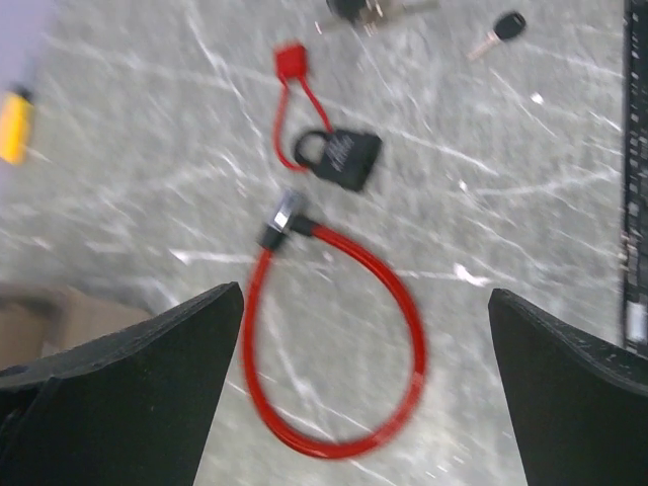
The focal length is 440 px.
**If this photo were turned upside down, would the black block padlock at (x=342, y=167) show up to the right or left of the key at (x=509, y=27)? Answer in JSON.**
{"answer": "right"}

**To come at the key at (x=509, y=27) from its side facing away from the gripper, should you approach it from its right or left, in the camera's view? Answer in JSON.**
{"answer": "right"}

**If objects in the photo were listed from top to bottom, which of the key at (x=509, y=27) or the black block padlock would come later? Answer in JSON.**
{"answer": "the black block padlock"}

